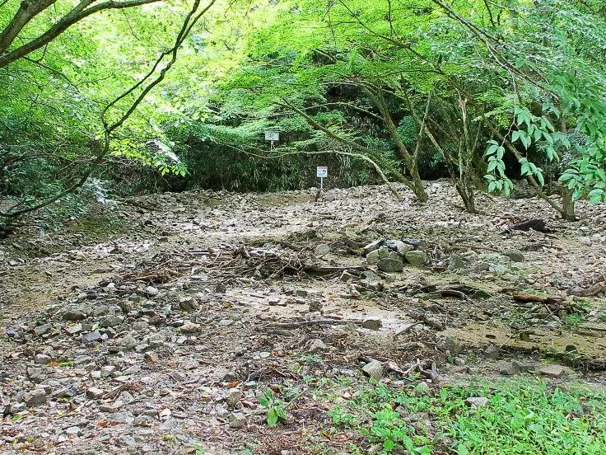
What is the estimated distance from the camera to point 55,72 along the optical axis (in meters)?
6.13

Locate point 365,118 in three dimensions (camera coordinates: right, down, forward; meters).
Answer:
(1.94, -3.42, 16.90)

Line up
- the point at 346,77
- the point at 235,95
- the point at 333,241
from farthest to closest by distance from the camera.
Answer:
the point at 235,95, the point at 346,77, the point at 333,241

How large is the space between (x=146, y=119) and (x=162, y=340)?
5.37m

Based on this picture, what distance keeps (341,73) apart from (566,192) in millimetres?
4061

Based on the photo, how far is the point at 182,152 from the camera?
15770 mm

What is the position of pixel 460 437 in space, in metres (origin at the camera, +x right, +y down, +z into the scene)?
(0.84, 1.12, 2.94)

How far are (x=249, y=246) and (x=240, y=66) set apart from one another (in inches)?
135

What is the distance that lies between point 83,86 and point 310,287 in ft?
14.0

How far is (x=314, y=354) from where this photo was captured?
4.13 m

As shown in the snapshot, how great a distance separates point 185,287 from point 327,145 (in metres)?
8.82

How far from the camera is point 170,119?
35.1 feet

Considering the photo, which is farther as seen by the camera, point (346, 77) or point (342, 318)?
point (346, 77)

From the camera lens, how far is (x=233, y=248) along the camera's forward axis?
26.6 ft

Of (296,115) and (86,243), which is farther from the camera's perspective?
(296,115)

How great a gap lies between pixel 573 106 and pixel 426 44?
15.8 feet

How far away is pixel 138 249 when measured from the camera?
9.51 metres

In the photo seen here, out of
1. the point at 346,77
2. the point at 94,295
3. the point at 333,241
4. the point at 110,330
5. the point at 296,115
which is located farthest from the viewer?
the point at 296,115

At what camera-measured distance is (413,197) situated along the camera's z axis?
41.1ft

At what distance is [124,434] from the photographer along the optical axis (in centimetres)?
308

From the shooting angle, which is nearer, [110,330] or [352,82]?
[110,330]

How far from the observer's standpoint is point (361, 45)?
28.2ft

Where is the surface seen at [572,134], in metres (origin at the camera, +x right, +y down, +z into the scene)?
(3.58, -1.23, 7.25)
